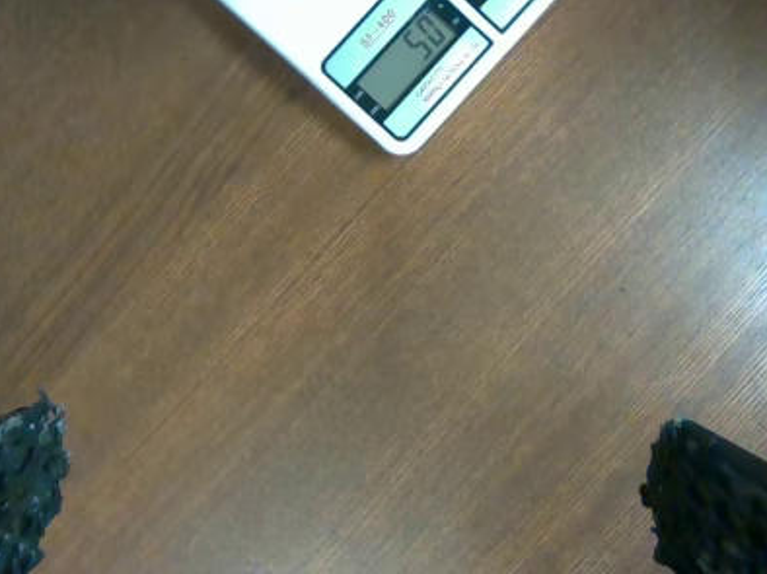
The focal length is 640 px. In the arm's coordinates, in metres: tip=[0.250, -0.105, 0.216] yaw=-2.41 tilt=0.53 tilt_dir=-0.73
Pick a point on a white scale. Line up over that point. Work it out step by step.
White scale: pixel (394, 10)
Going straight down, the gripper lands at: (394, 325)
Error right in the picture ≈ 0.000 m
Error up in the picture ≈ 0.154 m
Picture right, in the arm's axes = (cos(yaw), sin(yaw)) = (cos(-2.41), sin(-2.41)) = (-0.744, -0.668)
Picture up, in the arm's axes = (-sin(yaw), cos(yaw)) = (0.668, -0.744)
Move = error right · picture right + error up · picture up = 0.000 · (-0.744, -0.668) + 0.154 · (0.668, -0.744) = (0.103, -0.115) m
Target = tip + move = (0.250, -0.105) + (0.103, -0.115) = (0.353, -0.220) m
Length of the move = √(0.103² + (-0.115)²) = 0.154 m
Already lined up (within 0.02 m)? 0.154 ≥ 0.02, so no
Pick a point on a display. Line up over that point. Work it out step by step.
Display: pixel (425, 39)
Going straight down, the gripper lands at: (394, 325)
Error right in the picture ≈ 0.014 m
Error up in the picture ≈ 0.140 m
Picture right, in the arm's axes = (cos(yaw), sin(yaw)) = (cos(-2.41), sin(-2.41)) = (-0.744, -0.668)
Picture up, in the arm's axes = (-sin(yaw), cos(yaw)) = (0.668, -0.744)
Move = error right · picture right + error up · picture up = 0.014 · (-0.744, -0.668) + 0.140 · (0.668, -0.744) = (0.083, -0.114) m
Target = tip + move = (0.250, -0.105) + (0.083, -0.114) = (0.333, -0.219) m
Length of the move = √(0.083² + (-0.114)²) = 0.141 m
Already lined up (within 0.02 m)? 0.141 ≥ 0.02, so no
